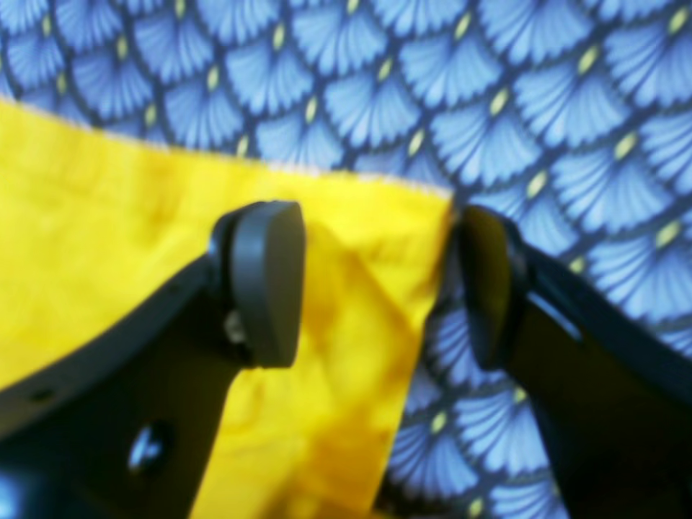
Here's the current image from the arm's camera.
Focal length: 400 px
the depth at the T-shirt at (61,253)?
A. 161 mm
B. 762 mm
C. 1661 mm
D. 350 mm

A. 161 mm

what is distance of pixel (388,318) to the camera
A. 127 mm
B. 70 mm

A. 127 mm

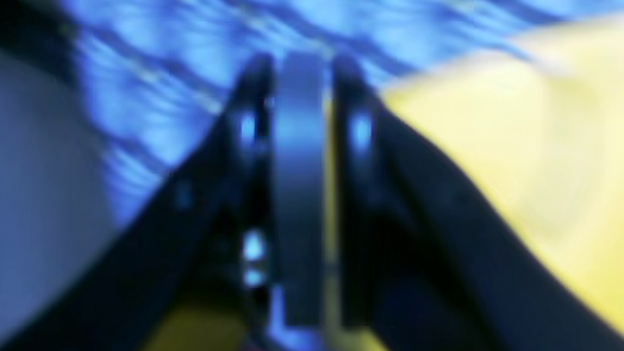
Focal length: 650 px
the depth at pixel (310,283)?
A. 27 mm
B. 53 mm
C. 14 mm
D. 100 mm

D. 100 mm

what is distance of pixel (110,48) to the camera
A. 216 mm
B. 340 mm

A. 216 mm

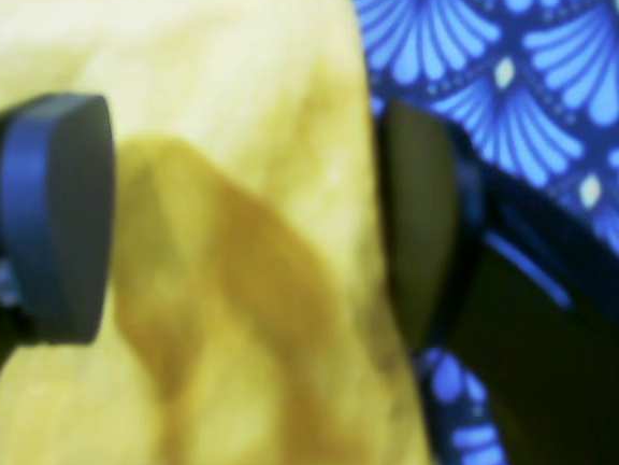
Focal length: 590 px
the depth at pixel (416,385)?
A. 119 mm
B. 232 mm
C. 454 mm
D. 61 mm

A. 119 mm

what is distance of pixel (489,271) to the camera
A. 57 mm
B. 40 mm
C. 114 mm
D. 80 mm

D. 80 mm

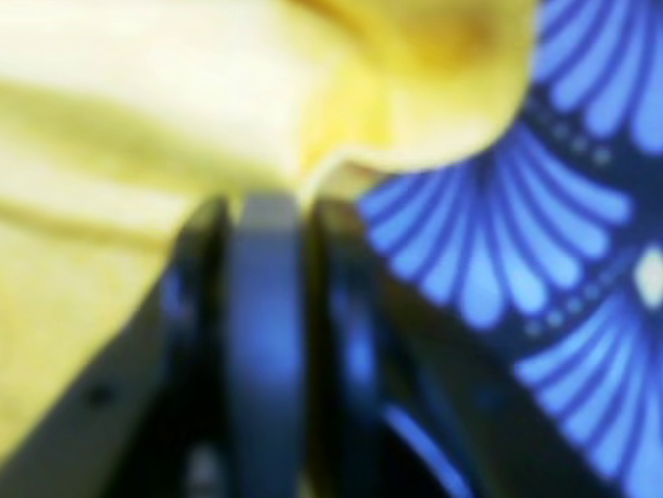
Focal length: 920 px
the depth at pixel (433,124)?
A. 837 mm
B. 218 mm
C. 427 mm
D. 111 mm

D. 111 mm

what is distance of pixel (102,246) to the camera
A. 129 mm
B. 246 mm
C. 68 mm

A. 129 mm

